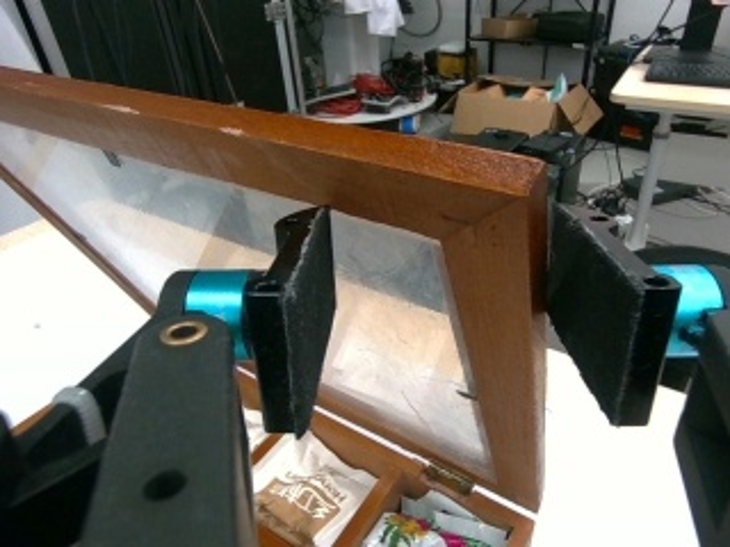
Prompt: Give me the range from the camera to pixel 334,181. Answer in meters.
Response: Looks like 0.115 m.

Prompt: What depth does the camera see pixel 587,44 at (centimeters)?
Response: About 248.1 cm.

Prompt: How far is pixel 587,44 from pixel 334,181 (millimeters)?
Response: Just about 2883 mm.

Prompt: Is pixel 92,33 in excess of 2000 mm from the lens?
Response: no

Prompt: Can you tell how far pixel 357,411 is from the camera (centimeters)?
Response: 24.1 cm.

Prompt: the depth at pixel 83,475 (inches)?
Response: Its depth is about 2.5 in.

